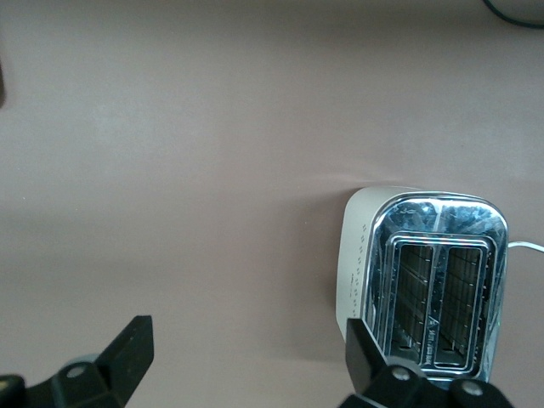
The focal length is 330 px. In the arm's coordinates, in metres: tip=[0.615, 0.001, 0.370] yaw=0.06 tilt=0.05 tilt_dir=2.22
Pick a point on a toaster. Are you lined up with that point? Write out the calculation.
Toaster: at (422, 257)
Spot straight below the gripper: (271, 224)
Offset right in the picture ≈ 0.175 m
Offset up in the picture ≈ -0.019 m
Picture right, in the arm's axes = (cos(yaw), sin(yaw)) = (cos(0.06), sin(0.06)) = (0.998, 0.060)
Picture up, in the arm's axes = (-sin(yaw), cos(yaw)) = (-0.060, 0.998)
Move = offset right × picture right + offset up × picture up = 0.175 × (0.998, 0.060) + (-0.019) × (-0.060, 0.998) = (0.176, -0.008) m
Goal = tip + move = (0.615, 0.001) + (0.176, -0.008) = (0.791, -0.007) m
Length of the move = √(0.176² + (-0.008)²) = 0.176 m
Lined up (within 0.02 m)? 0.176 ≥ 0.02, so no
